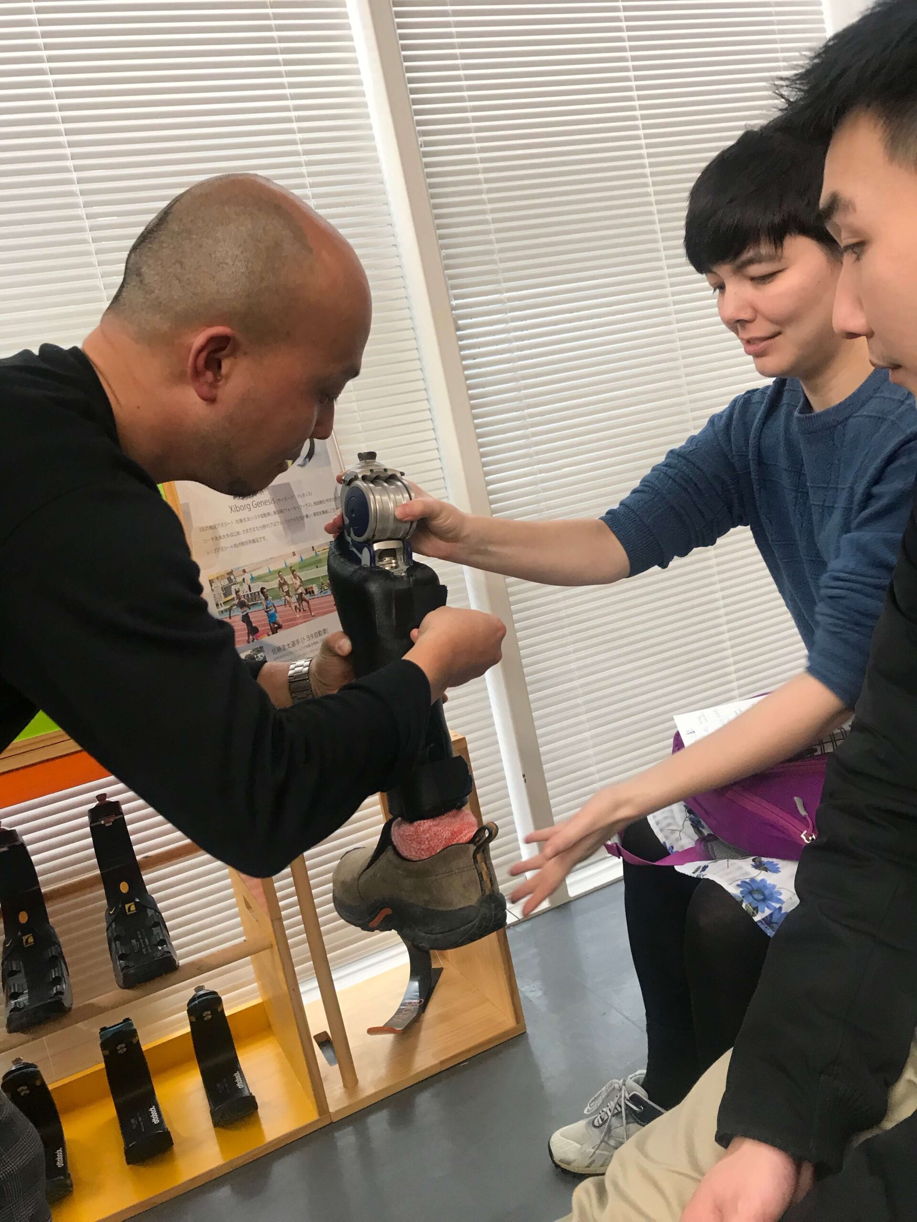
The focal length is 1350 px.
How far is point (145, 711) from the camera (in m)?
1.256
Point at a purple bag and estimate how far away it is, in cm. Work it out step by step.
Pixel: (754, 813)
Edges: (615, 854), (823, 786)
Apparent size = √((823 − 615)² + (854 − 786)²) = 219 px
Physical size ≈ 27.3 cm
Depth = focal length × physical size / apparent size = 1350 × 27.3 / 219 = 168.3 cm
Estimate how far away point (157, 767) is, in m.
1.270
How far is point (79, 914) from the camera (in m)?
2.402
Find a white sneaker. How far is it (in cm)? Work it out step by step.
Pixel: (603, 1127)
Edges: (560, 1167), (645, 1072)
Apparent size = √((645 − 560)² + (1167 − 1072)²) = 127 px
Physical size ≈ 18.5 cm
Depth = focal length × physical size / apparent size = 1350 × 18.5 / 127 = 196.7 cm
